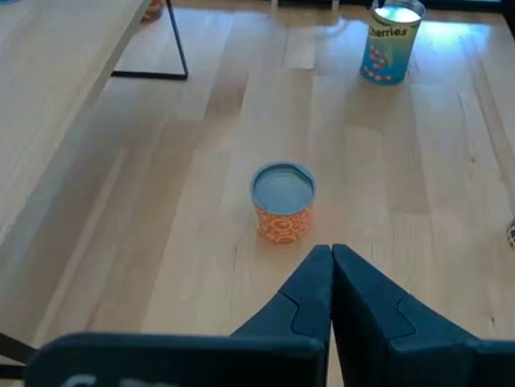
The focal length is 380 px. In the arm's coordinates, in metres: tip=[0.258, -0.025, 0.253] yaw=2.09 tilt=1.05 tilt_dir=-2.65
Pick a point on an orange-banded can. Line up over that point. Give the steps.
Orange-banded can: pixel (283, 183)
Going straight down, the gripper lands: below the image
Offset right in the image ≈ -0.011 m
Offset up in the image ≈ 0.202 m
Image right, in the arm's axes = (cos(yaw), sin(yaw)) = (cos(2.09), sin(2.09)) = (-0.496, 0.868)
Image up, in the arm's axes = (-sin(yaw), cos(yaw)) = (-0.868, -0.496)
Move = offset right * image right + offset up * image up = -0.011 * (-0.496, 0.868) + 0.202 * (-0.868, -0.496) = (-0.170, -0.110) m
New position = tip + move = (0.258, -0.025) + (-0.170, -0.110) = (0.088, -0.135) m
Distance to move = sqrt((-0.170)^2 + (-0.110)^2) = 0.202 m
Lined up before moving (within 0.02 m)? 0.202 >= 0.02, so no
